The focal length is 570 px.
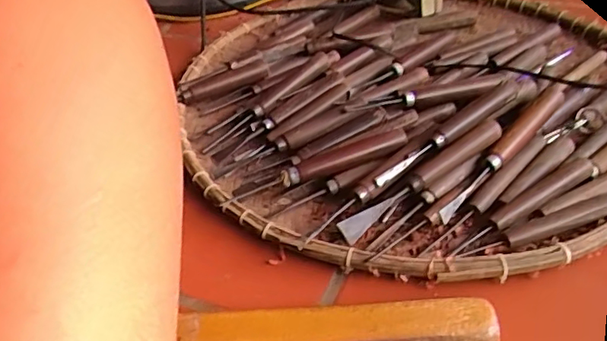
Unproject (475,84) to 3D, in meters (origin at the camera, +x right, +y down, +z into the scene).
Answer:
(0.185, -0.092, 0.609)

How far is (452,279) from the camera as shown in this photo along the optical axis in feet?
1.420

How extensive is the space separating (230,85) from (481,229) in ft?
1.093

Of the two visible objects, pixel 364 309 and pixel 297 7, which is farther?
pixel 297 7

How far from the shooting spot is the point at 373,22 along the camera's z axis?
78.5cm

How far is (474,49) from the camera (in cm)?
69.0

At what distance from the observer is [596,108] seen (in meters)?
0.579

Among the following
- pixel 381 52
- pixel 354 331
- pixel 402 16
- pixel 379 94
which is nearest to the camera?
pixel 354 331

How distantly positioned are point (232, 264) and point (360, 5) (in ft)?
1.455

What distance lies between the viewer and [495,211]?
481 millimetres

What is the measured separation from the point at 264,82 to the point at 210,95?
0.067 m

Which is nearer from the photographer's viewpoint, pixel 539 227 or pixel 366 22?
pixel 539 227

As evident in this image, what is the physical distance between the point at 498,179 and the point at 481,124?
2.11 inches

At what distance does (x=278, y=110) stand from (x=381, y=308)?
267 mm

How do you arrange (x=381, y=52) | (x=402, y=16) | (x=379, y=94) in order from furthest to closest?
(x=402, y=16)
(x=381, y=52)
(x=379, y=94)

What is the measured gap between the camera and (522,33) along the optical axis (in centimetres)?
71.4

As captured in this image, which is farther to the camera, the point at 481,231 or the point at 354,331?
the point at 481,231

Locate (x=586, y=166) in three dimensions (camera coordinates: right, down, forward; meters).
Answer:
(0.253, -0.004, 0.507)

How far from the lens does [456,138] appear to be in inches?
20.29

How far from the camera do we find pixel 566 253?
43.4cm

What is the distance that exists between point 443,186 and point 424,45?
9.88 inches

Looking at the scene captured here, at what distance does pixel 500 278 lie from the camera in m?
0.436

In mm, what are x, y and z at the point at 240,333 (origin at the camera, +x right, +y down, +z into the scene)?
(-44, 114, 397)
